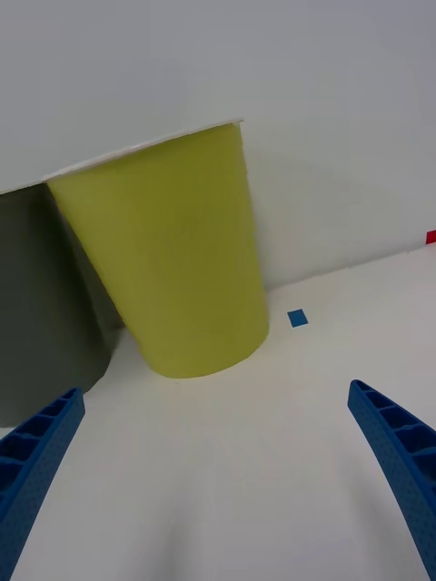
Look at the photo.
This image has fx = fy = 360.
From the lens, the gray bin @ 45,300 is about 360 millimeters away.
From the lens, the point at 295,5 is about 395 millimeters away.
From the lens, the light green bin @ 173,263 is about 318 millimeters away.
From the lens, the point at 207,411 is about 324 millimeters away.
